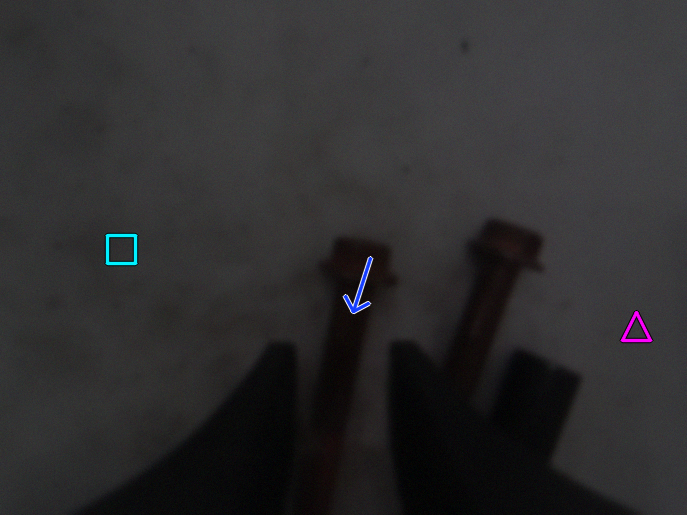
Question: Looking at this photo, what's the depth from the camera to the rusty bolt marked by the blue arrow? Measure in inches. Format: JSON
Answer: {"result_in": 5.1}

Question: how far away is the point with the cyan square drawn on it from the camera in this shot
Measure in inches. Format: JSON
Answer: {"result_in": 5.2}

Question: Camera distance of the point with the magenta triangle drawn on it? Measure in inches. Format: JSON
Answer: {"result_in": 6.0}

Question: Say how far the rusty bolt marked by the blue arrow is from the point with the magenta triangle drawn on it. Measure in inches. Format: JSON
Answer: {"result_in": 3.4}

